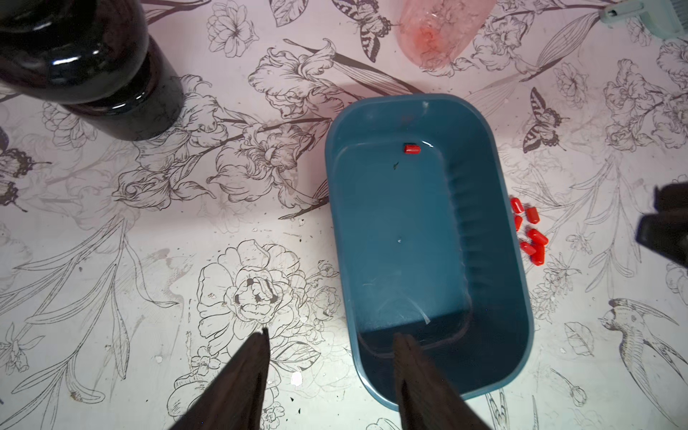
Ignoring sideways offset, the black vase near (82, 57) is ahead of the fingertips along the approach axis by 11.3 cm.
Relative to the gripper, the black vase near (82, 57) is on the left.
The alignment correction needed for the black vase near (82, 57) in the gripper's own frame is 15.6 cm to the left and 10.1 cm up.
